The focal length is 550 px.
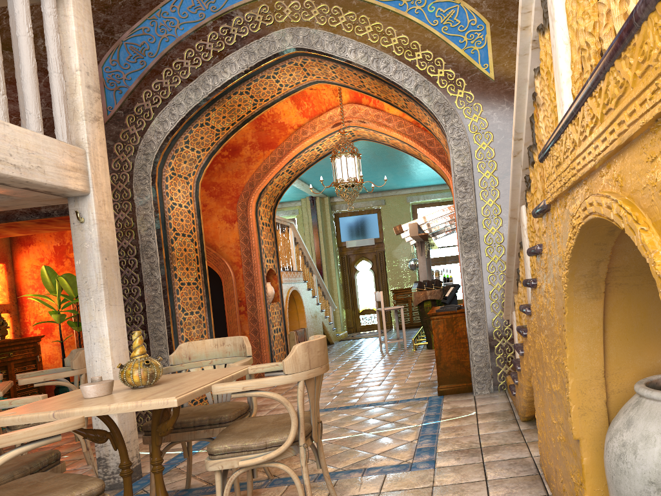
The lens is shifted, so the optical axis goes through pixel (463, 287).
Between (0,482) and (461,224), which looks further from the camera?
(461,224)

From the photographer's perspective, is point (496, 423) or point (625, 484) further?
point (496, 423)

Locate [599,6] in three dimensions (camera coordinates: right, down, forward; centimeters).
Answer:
(42, -89, 175)

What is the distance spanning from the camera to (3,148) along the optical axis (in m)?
3.70

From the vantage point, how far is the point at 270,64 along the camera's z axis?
671 cm

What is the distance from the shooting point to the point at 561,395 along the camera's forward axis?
275 centimetres

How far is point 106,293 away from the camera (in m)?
4.60

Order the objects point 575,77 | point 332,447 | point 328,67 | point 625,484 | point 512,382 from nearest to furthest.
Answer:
point 625,484 → point 575,77 → point 332,447 → point 512,382 → point 328,67

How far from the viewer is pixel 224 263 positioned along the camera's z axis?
9.84m

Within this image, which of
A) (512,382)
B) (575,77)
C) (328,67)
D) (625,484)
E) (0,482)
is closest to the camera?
(625,484)

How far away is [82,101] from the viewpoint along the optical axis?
454cm

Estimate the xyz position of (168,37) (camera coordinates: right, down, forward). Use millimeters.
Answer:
(-3597, -3013, 6623)

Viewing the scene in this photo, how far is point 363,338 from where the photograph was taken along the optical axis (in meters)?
15.6

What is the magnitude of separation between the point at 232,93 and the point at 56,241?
18.2ft

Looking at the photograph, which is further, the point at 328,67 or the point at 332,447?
the point at 328,67

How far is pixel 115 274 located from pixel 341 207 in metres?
13.1

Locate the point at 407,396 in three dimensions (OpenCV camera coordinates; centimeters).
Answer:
(-68, 139, 703)

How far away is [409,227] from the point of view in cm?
1073

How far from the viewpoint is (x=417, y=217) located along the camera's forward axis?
17.8 metres

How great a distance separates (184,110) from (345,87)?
215 cm

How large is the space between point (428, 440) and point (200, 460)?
7.14 feet

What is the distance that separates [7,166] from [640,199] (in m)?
4.29

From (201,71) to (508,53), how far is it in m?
3.72
